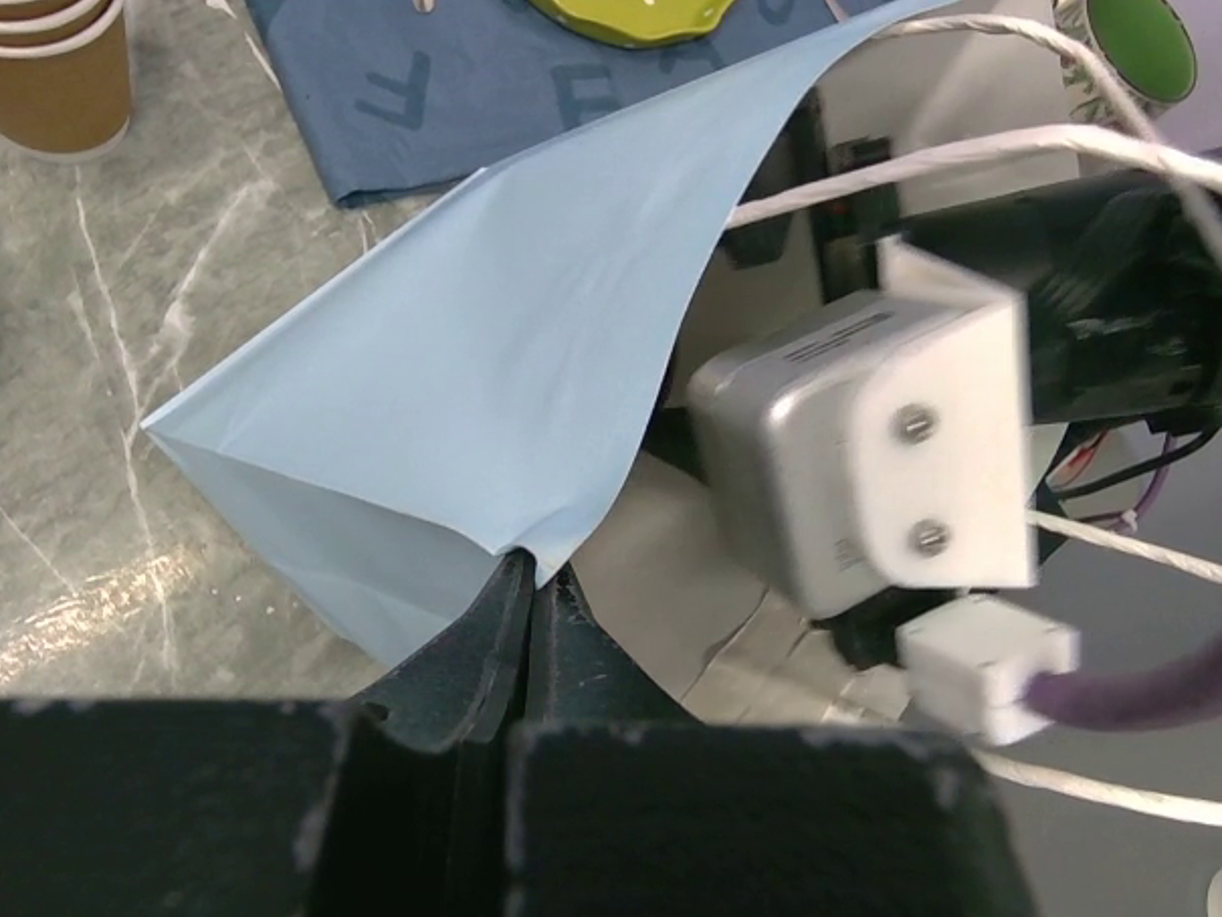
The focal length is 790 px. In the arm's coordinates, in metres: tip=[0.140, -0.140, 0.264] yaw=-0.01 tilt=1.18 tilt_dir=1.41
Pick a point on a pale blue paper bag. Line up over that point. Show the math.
Pale blue paper bag: at (439, 417)
Where the gripper would land: (541, 571)
Error right in the image ≈ -0.018 m
Error up in the image ≈ 0.035 m
Image right, in the arm's axes = (cos(yaw), sin(yaw)) = (cos(-0.01), sin(-0.01)) = (1.000, -0.010)
Image up, in the arm's axes = (-sin(yaw), cos(yaw)) = (0.010, 1.000)
Move = error right × image right + error up × image up = -0.018 × (1.000, -0.010) + 0.035 × (0.010, 1.000) = (-0.018, 0.035) m
New position = tip + move = (0.140, -0.140) + (-0.018, 0.035) = (0.122, -0.105) m
Length of the move = √((-0.018)² + 0.035²) = 0.039 m
Lined up before moving (within 0.02 m)? 0.039 ≥ 0.02, so no
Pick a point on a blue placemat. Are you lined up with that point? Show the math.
Blue placemat: at (406, 99)
Where the gripper would land: (541, 571)
Error right in the image ≈ -0.012 m
Error up in the image ≈ 0.300 m
Image right, in the arm's axes = (cos(yaw), sin(yaw)) = (cos(-0.01), sin(-0.01)) = (1.000, -0.010)
Image up, in the arm's axes = (-sin(yaw), cos(yaw)) = (0.010, 1.000)
Move = error right × image right + error up × image up = -0.012 × (1.000, -0.010) + 0.300 × (0.010, 1.000) = (-0.009, 0.300) m
New position = tip + move = (0.140, -0.140) + (-0.009, 0.300) = (0.131, 0.160) m
Length of the move = √((-0.009)² + 0.300²) = 0.300 m
Lined up (within 0.02 m)? 0.300 ≥ 0.02, so no
